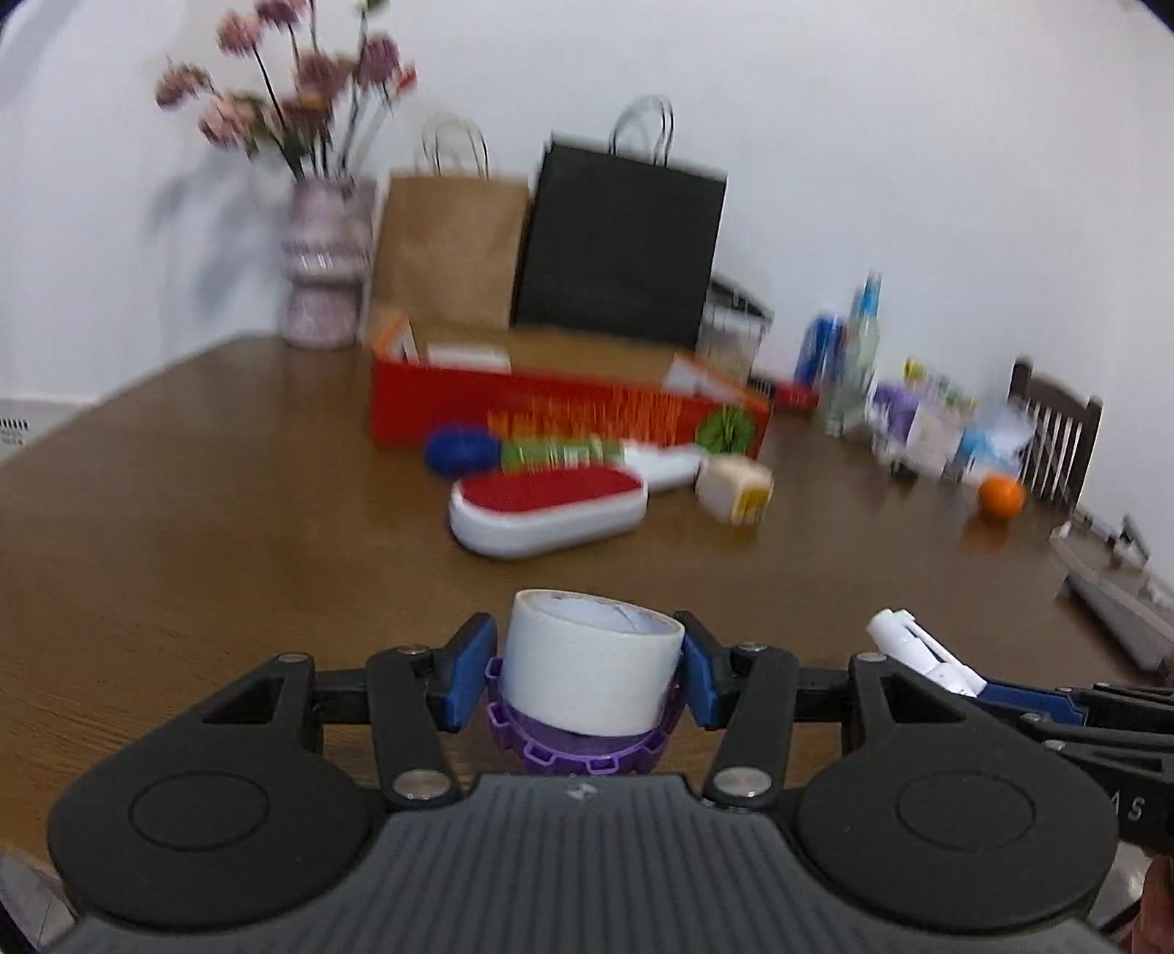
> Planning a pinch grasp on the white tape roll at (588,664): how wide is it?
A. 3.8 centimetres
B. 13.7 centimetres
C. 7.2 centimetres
A. 3.8 centimetres
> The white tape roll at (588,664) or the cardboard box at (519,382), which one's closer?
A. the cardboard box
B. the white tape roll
B. the white tape roll
